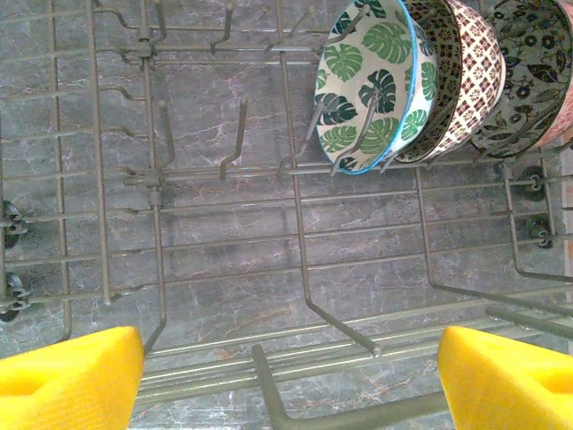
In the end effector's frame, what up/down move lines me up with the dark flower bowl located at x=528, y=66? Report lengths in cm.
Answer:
Go 5.5 cm up.
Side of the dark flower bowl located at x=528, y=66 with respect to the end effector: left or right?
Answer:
Should be right.
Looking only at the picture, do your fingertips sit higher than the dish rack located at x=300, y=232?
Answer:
No.
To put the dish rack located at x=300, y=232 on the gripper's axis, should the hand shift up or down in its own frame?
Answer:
It's down in the gripper's frame.
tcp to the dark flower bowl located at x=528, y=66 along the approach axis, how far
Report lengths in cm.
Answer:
About 24.9 cm along the axis.
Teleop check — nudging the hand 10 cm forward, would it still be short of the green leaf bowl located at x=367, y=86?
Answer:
yes
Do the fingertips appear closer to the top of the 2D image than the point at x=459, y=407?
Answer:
Yes.
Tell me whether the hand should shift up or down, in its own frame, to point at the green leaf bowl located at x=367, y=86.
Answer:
You'd move up.
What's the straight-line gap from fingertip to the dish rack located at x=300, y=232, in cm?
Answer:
Close to 18.6 cm.
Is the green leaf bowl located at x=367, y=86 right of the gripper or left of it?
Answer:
The green leaf bowl located at x=367, y=86? right.
